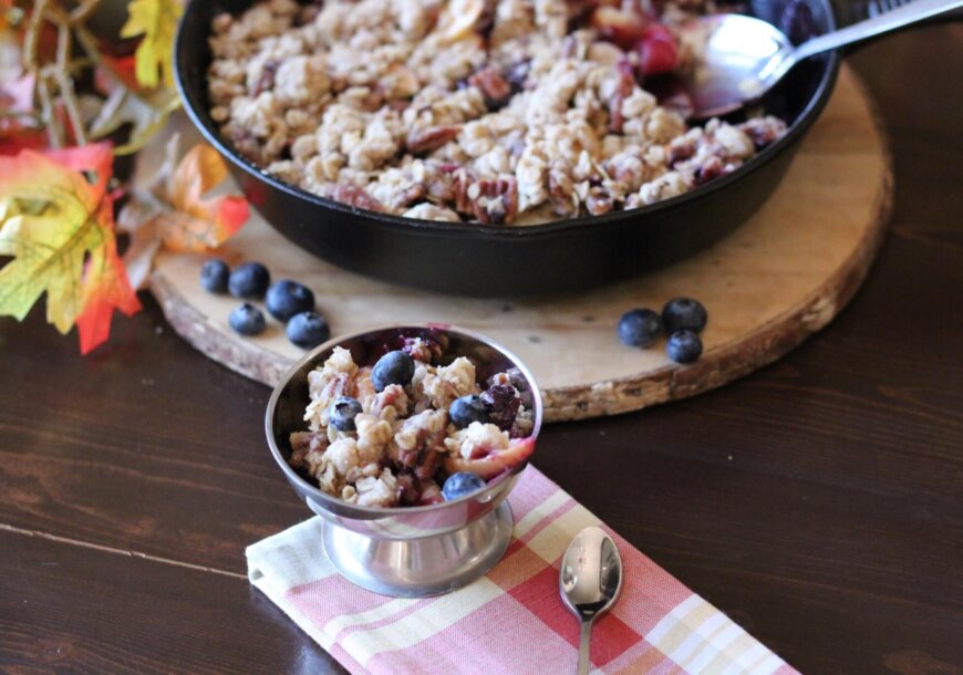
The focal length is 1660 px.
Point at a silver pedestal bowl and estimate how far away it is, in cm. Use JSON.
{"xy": [420, 528], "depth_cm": 53.1}
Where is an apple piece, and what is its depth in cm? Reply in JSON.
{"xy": [493, 459], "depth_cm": 53.1}
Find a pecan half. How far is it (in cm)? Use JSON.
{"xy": [621, 95], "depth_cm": 69.6}
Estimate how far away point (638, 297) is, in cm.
67.6
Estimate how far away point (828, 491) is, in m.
0.608
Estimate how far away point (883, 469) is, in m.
0.617
